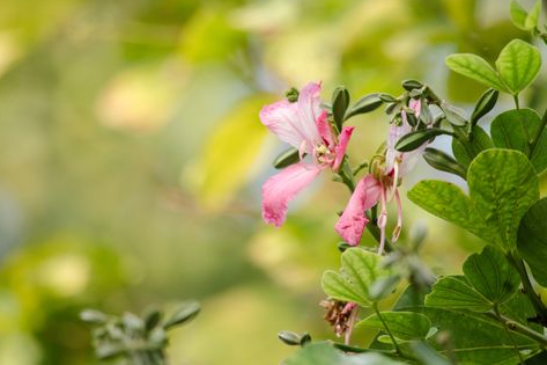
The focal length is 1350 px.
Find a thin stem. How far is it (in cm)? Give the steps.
Location: (386, 329)
Opposite edges: (374, 304), (399, 353)
Size in the image = sqrt((399 - 374)**2 + (353 - 304)**2) = 55 px
True size ~ 3.0 cm
Distance from the camera = focal length * true size / size in the image = 1350 * 3.0 / 55 = 73.6 cm
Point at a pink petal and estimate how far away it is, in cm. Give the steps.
Location: (357, 210)
Opposite edges: (345, 240), (372, 176)
Size in the image = sqrt((372 - 345)**2 + (240 - 176)**2) = 69 px
True size ~ 3.9 cm
Distance from the camera = focal length * true size / size in the image = 1350 * 3.9 / 69 = 76.3 cm
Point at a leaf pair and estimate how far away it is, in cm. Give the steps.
Location: (486, 197)
Opposite edges: (420, 206), (538, 187)
Size in the image = sqrt((538 - 420)**2 + (206 - 187)**2) = 120 px
True size ~ 6.5 cm
Distance from the camera = focal length * true size / size in the image = 1350 * 6.5 / 120 = 73.1 cm
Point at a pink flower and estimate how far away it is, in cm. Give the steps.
Location: (381, 188)
Opposite edges: (352, 245), (420, 102)
Size in the image = sqrt((420 - 352)**2 + (245 - 102)**2) = 158 px
True size ~ 9.2 cm
Distance from the camera = focal length * true size / size in the image = 1350 * 9.2 / 158 = 78.6 cm
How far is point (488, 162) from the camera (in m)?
0.724
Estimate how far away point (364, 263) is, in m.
0.721
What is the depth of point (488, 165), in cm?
72.5
